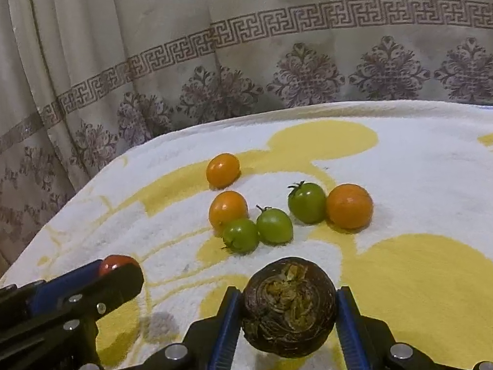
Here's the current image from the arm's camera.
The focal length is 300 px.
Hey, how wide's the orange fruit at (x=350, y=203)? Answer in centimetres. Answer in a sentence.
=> I'd say 3.8 cm.
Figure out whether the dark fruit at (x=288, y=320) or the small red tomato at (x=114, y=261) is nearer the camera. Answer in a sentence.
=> That's the dark fruit.
